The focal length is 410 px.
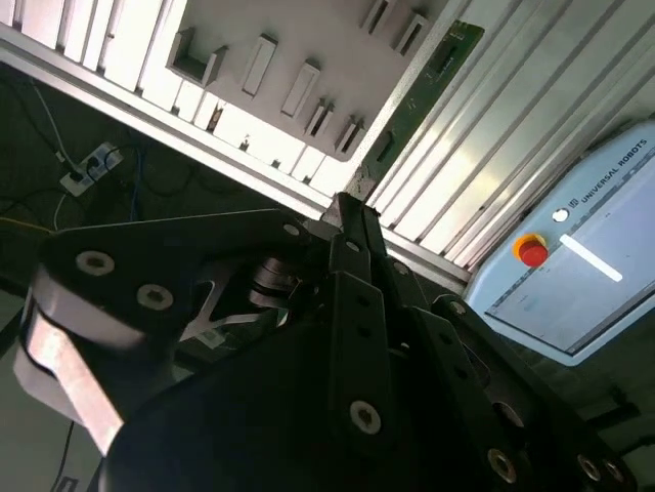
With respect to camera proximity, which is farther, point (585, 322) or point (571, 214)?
point (585, 322)

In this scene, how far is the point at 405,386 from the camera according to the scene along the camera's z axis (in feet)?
0.29

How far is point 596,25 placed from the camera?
1.239 ft

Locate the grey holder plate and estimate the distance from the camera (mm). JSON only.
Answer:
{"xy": [265, 62], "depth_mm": 386}

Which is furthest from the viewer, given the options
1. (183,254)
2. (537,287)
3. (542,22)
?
(537,287)

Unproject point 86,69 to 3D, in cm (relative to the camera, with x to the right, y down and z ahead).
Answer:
(-24.2, -17.5, 40.5)

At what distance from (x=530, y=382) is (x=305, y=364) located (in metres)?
0.06

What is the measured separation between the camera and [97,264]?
74mm

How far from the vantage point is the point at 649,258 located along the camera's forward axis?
1.579 feet

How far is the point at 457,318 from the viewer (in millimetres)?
119

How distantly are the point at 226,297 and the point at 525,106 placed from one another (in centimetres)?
42.2

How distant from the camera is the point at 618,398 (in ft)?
6.48

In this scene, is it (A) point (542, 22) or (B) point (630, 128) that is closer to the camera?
(A) point (542, 22)

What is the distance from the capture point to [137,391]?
68 millimetres

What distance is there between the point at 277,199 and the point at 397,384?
1.341 ft

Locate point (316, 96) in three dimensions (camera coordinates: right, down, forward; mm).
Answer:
(-9, -148, 410)

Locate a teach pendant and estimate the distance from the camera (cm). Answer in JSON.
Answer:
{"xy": [584, 276], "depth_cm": 49.7}

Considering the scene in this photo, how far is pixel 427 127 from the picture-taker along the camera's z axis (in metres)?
0.43

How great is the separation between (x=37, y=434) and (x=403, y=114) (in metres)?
1.76
